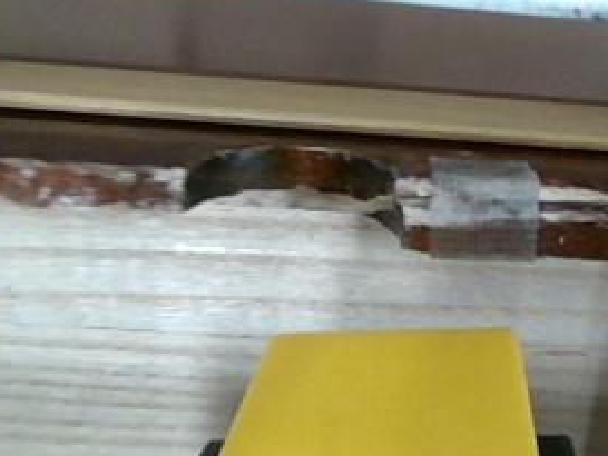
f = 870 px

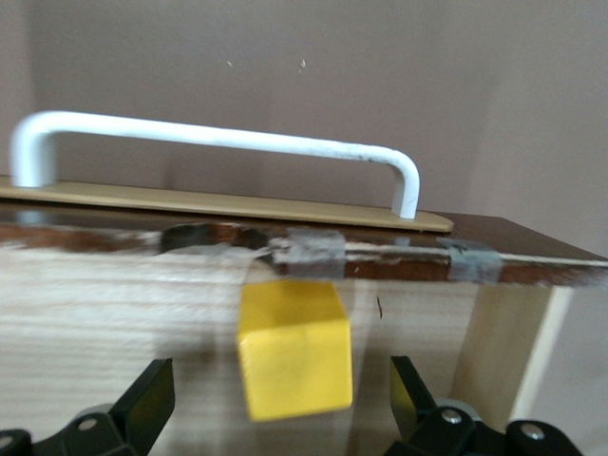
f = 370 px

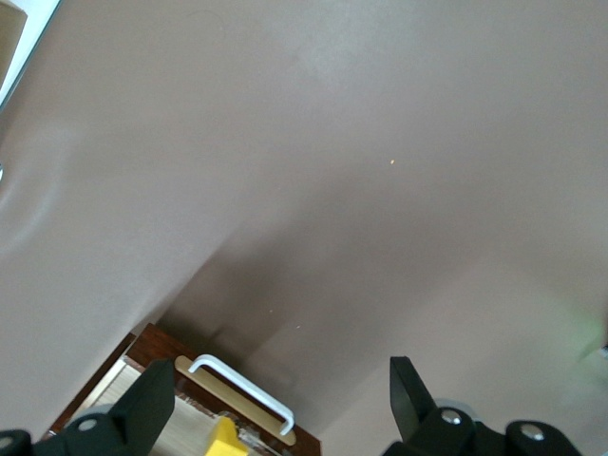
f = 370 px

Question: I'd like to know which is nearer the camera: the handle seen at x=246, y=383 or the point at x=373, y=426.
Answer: the handle seen at x=246, y=383

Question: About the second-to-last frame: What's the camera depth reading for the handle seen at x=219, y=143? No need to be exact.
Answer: 6in

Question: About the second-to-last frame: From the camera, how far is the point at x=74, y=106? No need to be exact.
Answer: 10in

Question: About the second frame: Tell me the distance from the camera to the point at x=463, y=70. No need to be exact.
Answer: 12in

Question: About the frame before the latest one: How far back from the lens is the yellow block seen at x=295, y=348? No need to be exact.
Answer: 6in

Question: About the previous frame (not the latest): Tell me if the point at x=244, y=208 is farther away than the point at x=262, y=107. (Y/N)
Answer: N

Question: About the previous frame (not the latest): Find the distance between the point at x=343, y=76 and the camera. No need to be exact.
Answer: 11in

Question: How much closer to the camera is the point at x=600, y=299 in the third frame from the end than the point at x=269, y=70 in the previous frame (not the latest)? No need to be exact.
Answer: 2in

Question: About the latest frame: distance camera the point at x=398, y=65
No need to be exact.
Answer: 20in

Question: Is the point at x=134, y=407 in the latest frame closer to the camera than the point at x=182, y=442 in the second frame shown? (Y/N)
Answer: Y

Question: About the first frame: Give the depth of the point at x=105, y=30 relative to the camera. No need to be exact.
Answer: 13in

